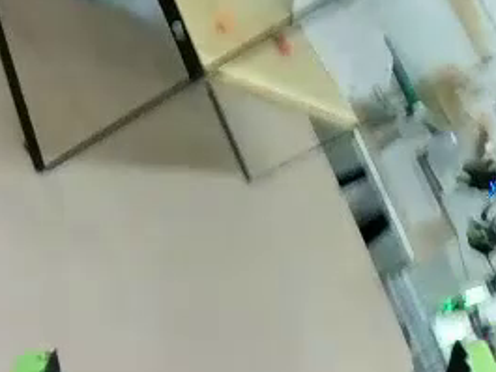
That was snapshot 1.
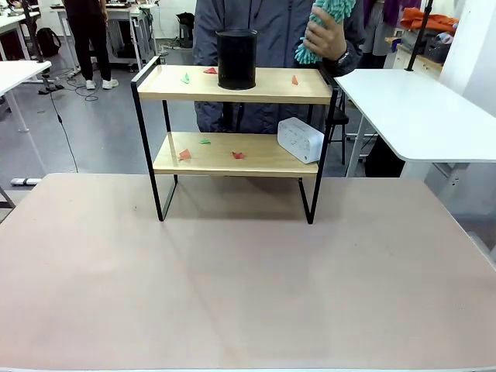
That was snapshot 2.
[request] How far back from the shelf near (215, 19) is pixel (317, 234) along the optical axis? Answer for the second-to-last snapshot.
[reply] about 499 mm
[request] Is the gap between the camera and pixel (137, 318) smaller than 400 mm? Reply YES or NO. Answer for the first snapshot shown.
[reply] NO
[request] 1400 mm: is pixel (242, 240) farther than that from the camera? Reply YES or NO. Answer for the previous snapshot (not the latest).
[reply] NO
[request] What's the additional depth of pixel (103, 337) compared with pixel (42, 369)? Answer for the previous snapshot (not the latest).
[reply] about 360 mm
